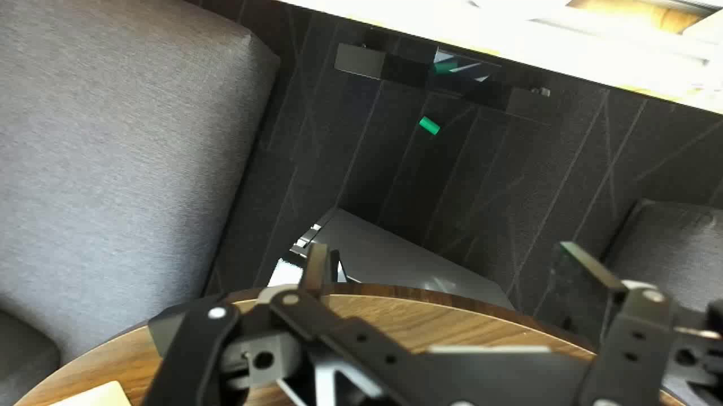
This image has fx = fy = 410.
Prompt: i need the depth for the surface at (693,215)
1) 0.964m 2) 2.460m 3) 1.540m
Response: 1)

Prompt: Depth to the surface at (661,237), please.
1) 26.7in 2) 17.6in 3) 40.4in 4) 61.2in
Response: 3)

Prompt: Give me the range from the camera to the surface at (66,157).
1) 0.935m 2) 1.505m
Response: 1)

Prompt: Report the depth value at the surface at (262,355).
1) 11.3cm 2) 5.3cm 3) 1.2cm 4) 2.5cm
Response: 1)

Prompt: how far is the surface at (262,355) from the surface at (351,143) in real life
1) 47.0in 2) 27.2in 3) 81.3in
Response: 1)

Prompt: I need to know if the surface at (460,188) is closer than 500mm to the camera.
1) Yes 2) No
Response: 2)

